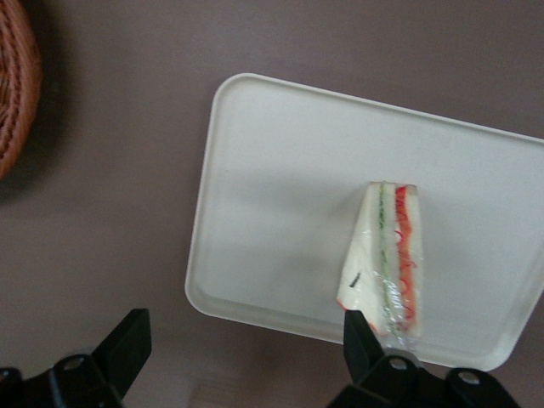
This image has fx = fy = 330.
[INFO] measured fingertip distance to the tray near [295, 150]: 8.0 inches
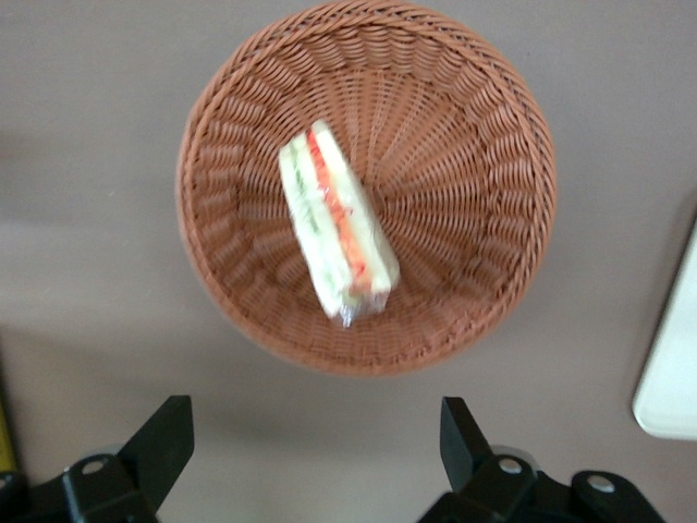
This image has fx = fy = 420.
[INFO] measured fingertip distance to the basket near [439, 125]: 10.2 inches
